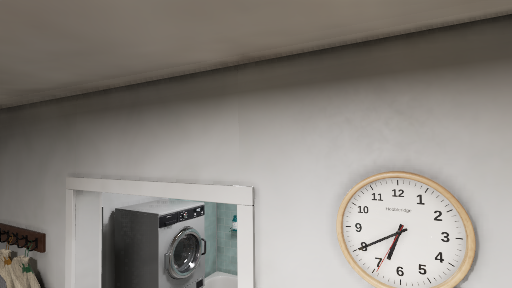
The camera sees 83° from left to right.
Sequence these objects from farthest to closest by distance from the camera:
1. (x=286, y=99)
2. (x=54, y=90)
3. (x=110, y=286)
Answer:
(x=110, y=286)
(x=54, y=90)
(x=286, y=99)

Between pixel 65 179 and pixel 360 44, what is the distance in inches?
59.00

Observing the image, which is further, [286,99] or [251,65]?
[251,65]

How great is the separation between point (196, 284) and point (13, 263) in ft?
5.317

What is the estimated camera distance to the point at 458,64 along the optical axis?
0.679m

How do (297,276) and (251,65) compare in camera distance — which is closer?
(297,276)

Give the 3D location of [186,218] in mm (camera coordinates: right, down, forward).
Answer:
(-648, 694, 2680)

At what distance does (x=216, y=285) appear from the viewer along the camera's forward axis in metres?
3.825

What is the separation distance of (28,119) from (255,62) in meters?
1.503

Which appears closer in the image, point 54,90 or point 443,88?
point 443,88

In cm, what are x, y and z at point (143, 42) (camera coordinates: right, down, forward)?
(-30.3, -27.3, 77.5)

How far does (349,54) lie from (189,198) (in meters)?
0.716

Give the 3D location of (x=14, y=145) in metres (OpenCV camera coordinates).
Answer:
(-1.460, 0.009, 1.739)

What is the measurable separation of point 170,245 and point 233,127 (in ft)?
6.152

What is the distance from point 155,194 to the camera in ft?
3.711

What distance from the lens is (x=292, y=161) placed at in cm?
87.5

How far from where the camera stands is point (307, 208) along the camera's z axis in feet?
2.786

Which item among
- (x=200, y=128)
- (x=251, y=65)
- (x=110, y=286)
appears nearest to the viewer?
(x=251, y=65)

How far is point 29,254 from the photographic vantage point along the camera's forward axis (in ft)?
5.328

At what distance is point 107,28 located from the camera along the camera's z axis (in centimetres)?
68.6

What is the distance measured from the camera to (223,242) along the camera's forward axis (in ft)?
13.122

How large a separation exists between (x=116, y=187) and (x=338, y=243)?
949 millimetres

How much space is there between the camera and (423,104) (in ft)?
2.337
